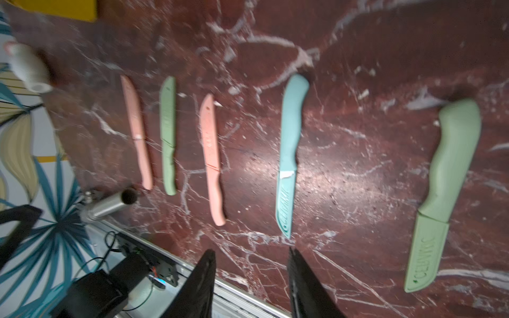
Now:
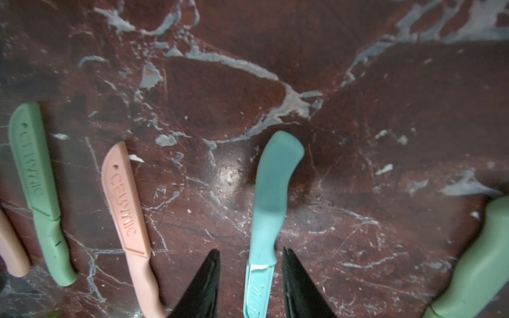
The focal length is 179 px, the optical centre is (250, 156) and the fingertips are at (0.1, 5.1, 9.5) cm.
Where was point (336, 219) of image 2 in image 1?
[336, 136]
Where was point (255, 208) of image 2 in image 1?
[282, 127]
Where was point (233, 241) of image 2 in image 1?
[270, 158]
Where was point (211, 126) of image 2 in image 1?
[258, 78]
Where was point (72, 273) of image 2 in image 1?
[174, 187]
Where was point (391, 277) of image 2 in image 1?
[382, 184]
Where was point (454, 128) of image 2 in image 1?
[404, 59]
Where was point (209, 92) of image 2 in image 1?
[258, 58]
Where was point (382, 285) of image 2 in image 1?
[377, 192]
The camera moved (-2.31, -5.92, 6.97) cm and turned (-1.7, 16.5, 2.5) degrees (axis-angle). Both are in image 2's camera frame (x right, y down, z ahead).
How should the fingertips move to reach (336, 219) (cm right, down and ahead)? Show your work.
In image 1: (336, 136)
Lens distortion: small
Corrected for the turn = (336, 136) rotated by (1.7, -16.5, -2.5) degrees = (278, 130)
Disparity in y = 130 - 219 = -89 px
Pixels from centre = 130 - 156 = -26 px
Depth = (focal length * move down - pixels from centre * move ahead) / disparity = (179 * (-5.92) - (-26) * 6.97) / (-89) = (-1059.68 - (-181.22)) / (-89) = -878.46 / (-89) = 9.9 cm
Right of the camera: about 4.8 cm
Down from the camera: about 3.3 cm
From the fingertips = (right, down, depth) - fingertips = (4.8, 3.3, 9.9) - (0.1, 5.1, 9.5) = (4.7, -1.8, 0.4) cm
Between the fingers? maybe
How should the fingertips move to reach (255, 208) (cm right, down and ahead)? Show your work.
In image 1: (282, 127)
Lens distortion: small
Corrected for the turn = (282, 127) rotated by (1.7, -16.5, -2.5) degrees = (229, 122)
Disparity in y = 122 - 208 = -86 px
Pixels from centre = 122 - 156 = -34 px
Depth = (focal length * move down - pixels from centre * move ahead) / disparity = (179 * (-5.92) - (-34) * 6.97) / (-86) = (-1059.68 - (-236.98)) / (-86) = -822.7 / (-86) = 9.6 cm
Right of the camera: about 0.3 cm
Down from the camera: about 2.6 cm
From the fingertips = (right, down, depth) - fingertips = (0.3, 2.6, 9.6) - (0.1, 5.1, 9.5) = (0.2, -2.5, 0.1) cm
Between the fingers? no
